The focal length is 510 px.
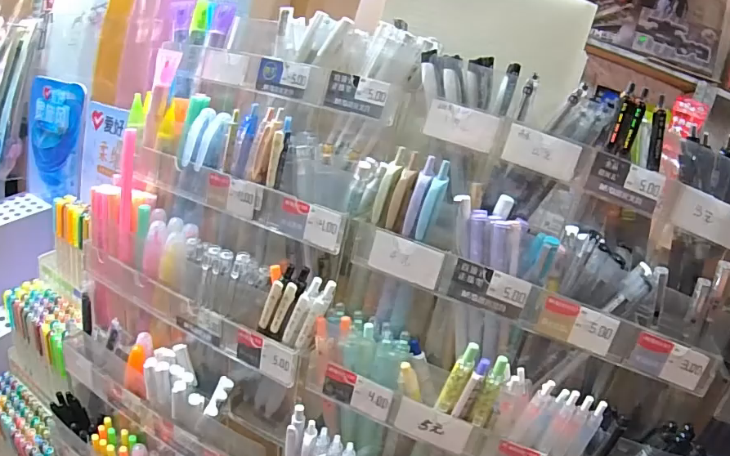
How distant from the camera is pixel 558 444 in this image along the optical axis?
29.9 cm

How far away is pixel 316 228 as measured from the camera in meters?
0.391

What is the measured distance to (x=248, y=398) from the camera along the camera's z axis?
0.424m

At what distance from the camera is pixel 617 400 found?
320 millimetres

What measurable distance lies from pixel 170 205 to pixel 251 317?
15.8 centimetres

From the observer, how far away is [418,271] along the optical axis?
0.357m

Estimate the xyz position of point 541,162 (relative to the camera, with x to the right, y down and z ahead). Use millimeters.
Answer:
(125, -50, 346)

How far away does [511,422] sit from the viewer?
1.045 feet

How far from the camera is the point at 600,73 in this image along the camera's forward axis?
1.793 meters

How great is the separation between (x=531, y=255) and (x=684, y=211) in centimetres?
11.9

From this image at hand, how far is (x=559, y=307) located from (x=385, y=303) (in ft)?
0.445

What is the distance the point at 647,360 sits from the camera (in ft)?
0.982

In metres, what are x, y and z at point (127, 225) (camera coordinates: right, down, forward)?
(-0.231, -0.010, 0.449)

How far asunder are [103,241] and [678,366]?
523mm

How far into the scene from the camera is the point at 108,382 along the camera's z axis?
1.456 ft

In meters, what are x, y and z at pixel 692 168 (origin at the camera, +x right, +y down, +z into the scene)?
(0.232, -0.052, 0.309)
